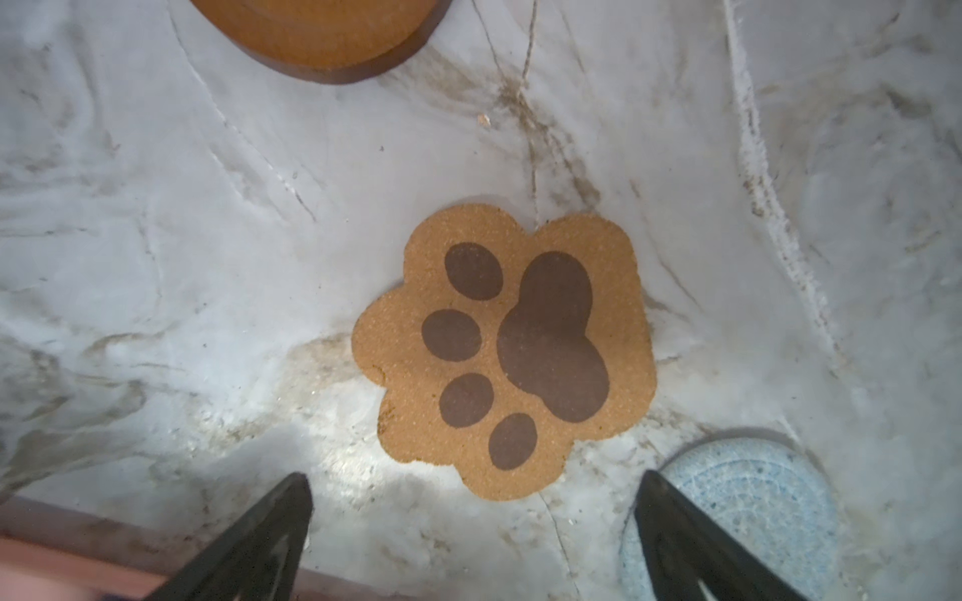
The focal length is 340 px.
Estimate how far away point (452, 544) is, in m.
0.155
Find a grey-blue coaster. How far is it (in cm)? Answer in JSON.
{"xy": [756, 487], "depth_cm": 15.2}
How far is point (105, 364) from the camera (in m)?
0.137
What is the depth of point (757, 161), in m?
0.140
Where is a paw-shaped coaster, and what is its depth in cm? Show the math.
Pixel: (505, 347)
Edge pixels: (477, 204), (527, 494)
Size in the image = √((527 - 477)² + (494 - 204)²) = 294 px
Actual size ≈ 11.6 cm
Depth = focal length × actual size / size in the image = 340 × 11.6 / 294 = 13.4 cm
